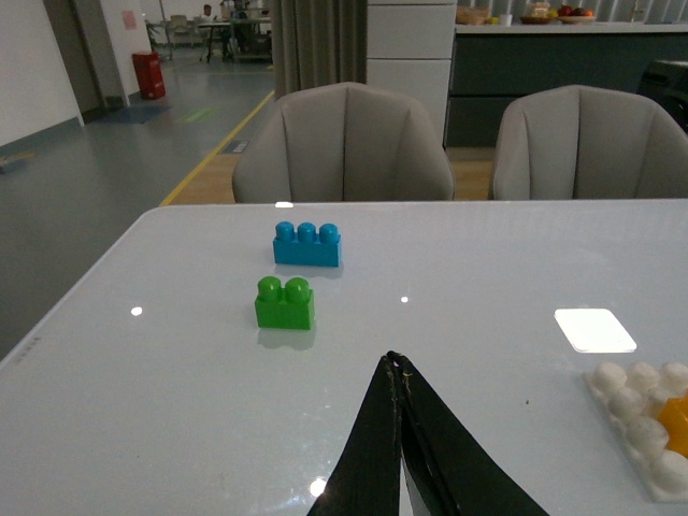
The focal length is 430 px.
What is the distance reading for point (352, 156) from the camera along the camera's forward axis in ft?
3.353

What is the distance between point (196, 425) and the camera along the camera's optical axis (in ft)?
1.318

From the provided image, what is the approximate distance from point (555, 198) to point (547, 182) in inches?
1.83

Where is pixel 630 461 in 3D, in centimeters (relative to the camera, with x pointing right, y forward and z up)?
(24.1, 35.7, -16.6)

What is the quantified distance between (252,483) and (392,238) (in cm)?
45.2

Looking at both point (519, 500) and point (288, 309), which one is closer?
point (519, 500)

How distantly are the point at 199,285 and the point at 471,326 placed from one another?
1.210 feet

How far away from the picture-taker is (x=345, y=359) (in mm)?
471

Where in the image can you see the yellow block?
[677,420]

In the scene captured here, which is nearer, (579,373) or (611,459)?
(611,459)

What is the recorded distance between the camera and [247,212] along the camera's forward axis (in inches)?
31.63

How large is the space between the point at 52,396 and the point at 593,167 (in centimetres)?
111.6

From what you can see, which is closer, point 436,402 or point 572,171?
point 436,402

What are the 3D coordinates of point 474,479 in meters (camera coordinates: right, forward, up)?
(0.020, 0.064, -0.032)

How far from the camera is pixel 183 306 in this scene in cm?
55.8

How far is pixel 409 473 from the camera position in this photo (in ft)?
0.272

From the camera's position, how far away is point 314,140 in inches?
39.47

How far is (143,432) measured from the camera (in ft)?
1.305
